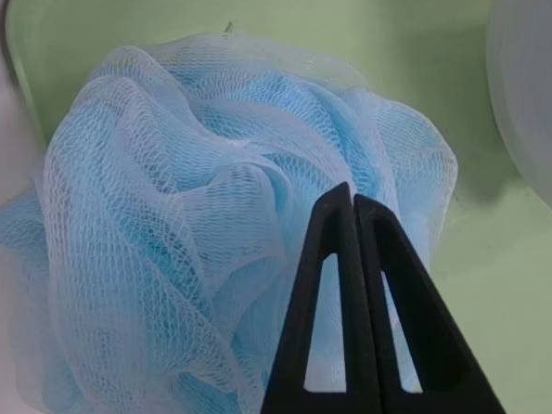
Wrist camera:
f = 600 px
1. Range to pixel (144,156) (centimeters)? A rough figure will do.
That's 15 cm.
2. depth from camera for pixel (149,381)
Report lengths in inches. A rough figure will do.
6 in from the camera.
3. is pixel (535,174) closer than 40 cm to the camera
yes
